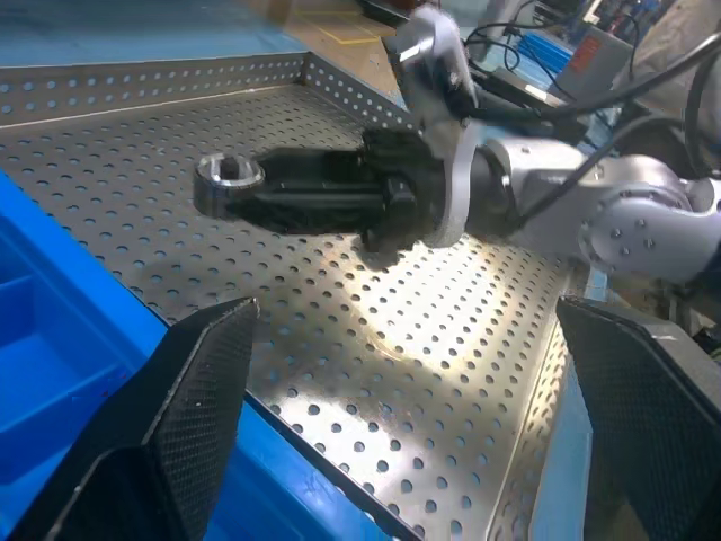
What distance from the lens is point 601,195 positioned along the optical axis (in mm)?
224

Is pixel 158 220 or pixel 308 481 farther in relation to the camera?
pixel 158 220

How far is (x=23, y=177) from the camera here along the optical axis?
0.266 m

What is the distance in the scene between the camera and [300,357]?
0.823 ft

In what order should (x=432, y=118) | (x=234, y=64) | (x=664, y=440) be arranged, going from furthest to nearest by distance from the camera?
1. (x=234, y=64)
2. (x=432, y=118)
3. (x=664, y=440)

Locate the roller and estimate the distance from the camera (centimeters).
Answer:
[229,185], 19.6 centimeters

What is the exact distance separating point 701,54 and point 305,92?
0.418 m

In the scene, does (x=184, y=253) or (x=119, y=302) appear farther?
(x=184, y=253)

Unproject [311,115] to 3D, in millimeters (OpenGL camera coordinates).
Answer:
(-56, 176, -489)

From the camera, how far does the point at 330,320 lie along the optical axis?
0.280m

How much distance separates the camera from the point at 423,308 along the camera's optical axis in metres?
0.321

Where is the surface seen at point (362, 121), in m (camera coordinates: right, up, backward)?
(0.001, 0.182, -0.524)

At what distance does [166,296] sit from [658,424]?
0.763ft

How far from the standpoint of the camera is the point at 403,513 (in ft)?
0.691

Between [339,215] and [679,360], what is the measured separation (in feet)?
0.510

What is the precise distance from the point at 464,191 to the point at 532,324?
186 mm

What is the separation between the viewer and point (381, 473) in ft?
0.722

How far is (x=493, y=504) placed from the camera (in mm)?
230
